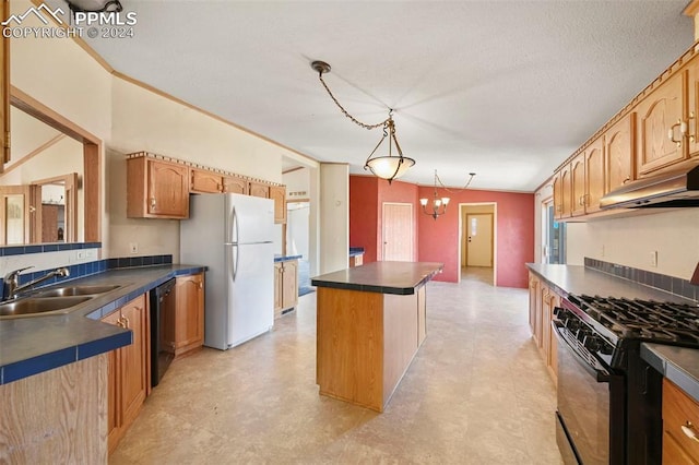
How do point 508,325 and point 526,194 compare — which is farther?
point 526,194

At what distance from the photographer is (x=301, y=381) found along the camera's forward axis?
2.59 meters

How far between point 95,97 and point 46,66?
1.82 ft

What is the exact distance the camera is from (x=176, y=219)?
3.36 m

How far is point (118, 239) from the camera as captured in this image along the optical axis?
114 inches

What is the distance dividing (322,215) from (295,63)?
3.91m

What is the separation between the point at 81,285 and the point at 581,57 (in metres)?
3.67

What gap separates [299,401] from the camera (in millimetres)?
2287

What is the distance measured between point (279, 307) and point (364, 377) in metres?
2.43

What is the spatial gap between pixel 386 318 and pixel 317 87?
6.63 ft

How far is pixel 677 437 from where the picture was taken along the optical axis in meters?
0.95

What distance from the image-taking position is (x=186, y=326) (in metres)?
3.01

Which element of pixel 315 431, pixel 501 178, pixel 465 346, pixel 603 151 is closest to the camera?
pixel 315 431

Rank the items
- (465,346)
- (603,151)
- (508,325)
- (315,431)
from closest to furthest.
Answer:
(315,431)
(603,151)
(465,346)
(508,325)

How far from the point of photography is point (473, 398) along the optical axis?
7.72 ft

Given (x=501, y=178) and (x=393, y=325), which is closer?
(x=393, y=325)

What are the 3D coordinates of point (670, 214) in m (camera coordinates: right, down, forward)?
(2.10, -0.12, 2.03)

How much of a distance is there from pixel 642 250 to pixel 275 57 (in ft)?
10.1

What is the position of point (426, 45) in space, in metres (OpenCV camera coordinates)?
(0.50, -1.23, 2.03)

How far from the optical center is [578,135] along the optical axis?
3.46 meters

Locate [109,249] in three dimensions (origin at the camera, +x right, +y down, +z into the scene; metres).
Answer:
(-2.20, 0.16, 2.84)

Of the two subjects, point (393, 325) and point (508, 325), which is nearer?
point (393, 325)

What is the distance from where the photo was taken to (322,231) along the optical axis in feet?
20.1
